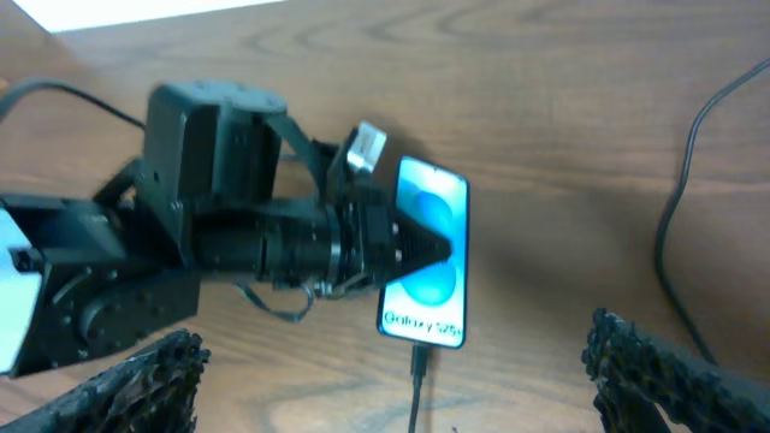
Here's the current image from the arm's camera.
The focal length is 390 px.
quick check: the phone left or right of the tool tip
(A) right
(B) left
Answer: A
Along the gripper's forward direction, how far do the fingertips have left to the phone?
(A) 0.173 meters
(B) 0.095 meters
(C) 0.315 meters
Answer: A
